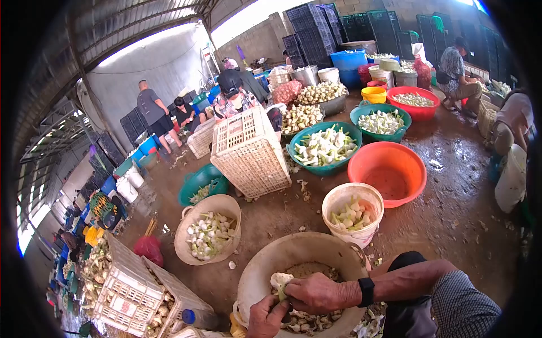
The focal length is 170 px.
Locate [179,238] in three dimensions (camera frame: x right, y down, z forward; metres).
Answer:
(-0.679, 0.449, 1.025)

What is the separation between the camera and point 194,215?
1.194m

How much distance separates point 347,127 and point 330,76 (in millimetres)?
1534

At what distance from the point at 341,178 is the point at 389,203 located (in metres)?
0.425

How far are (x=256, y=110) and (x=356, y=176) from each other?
730mm

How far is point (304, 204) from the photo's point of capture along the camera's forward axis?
3.551 feet

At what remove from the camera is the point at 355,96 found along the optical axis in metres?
2.162

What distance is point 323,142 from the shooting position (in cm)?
118.5

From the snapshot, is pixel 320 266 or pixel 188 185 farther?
pixel 188 185

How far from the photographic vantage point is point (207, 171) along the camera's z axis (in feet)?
5.509

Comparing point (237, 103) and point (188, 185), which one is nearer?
point (237, 103)

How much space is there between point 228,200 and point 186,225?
1.324 ft

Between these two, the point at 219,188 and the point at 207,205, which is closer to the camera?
the point at 207,205

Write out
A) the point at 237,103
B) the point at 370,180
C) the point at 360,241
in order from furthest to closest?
the point at 237,103, the point at 370,180, the point at 360,241

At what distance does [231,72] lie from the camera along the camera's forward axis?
3.494 ft

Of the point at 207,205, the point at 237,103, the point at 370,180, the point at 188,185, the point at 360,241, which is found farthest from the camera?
the point at 188,185

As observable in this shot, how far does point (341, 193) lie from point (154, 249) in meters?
1.277

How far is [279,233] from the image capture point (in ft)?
3.286

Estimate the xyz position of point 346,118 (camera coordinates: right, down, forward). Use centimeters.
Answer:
(78.1, -61.8, 173.7)

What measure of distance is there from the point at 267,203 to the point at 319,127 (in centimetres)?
76.7

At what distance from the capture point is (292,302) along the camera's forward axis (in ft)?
0.885

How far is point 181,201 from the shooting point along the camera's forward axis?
1436 mm

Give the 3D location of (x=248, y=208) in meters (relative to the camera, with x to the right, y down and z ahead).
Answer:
(-0.201, 0.242, 1.224)
